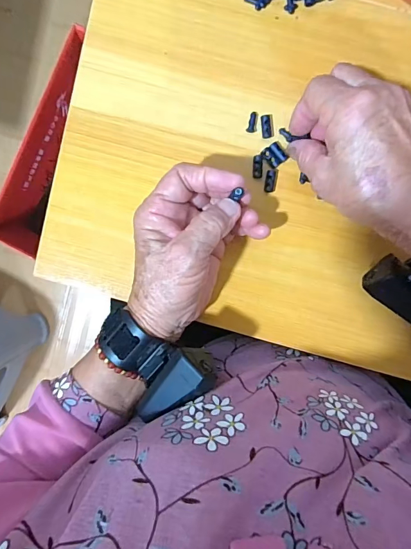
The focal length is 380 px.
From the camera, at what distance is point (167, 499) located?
20.6cm

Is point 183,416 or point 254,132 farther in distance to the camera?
point 254,132

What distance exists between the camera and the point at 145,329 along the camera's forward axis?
0.932 feet

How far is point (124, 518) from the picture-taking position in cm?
20.0

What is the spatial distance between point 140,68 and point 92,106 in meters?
0.052

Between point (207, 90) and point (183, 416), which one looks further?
point (207, 90)

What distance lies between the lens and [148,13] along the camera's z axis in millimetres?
318

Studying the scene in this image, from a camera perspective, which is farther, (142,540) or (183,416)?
(183,416)

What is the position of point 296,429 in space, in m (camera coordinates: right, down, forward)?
(0.062, 0.106, 0.257)

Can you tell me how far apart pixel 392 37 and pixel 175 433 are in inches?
14.05

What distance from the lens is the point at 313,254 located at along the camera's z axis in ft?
1.102

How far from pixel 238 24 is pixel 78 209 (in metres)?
0.209

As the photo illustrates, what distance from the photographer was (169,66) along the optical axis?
0.323 metres

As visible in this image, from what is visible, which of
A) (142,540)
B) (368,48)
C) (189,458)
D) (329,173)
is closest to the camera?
(142,540)

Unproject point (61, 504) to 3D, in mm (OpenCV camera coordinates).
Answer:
(-88, 141, 231)

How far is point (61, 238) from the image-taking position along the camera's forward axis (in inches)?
13.54

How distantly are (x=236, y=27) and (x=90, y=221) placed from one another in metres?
0.207

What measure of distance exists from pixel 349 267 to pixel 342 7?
21.7 centimetres

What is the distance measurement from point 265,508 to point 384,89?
10.24 inches

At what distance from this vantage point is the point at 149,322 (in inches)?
11.12

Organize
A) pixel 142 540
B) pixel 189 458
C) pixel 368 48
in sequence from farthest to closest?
pixel 368 48 → pixel 189 458 → pixel 142 540

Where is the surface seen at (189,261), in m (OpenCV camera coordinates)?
(-0.011, -0.009, 0.260)

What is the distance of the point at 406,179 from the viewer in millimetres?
232
